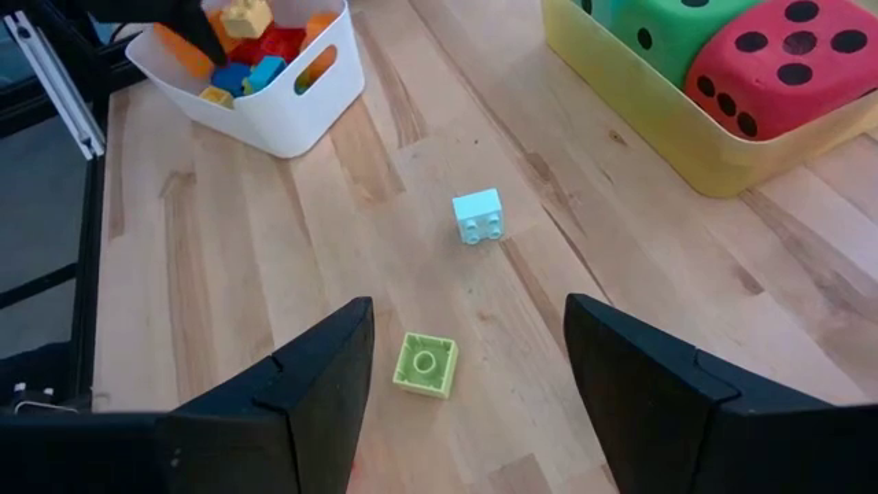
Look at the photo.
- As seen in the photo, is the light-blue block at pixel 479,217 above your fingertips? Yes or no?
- yes
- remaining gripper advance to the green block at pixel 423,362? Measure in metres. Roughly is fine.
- 0.14 metres
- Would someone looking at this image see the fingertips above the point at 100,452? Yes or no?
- yes
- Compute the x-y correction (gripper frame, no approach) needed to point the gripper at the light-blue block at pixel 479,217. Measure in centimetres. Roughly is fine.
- right by 2 centimetres, then down by 4 centimetres
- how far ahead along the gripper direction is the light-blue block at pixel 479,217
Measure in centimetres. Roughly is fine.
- 20 centimetres
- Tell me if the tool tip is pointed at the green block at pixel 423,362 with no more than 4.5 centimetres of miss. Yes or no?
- no
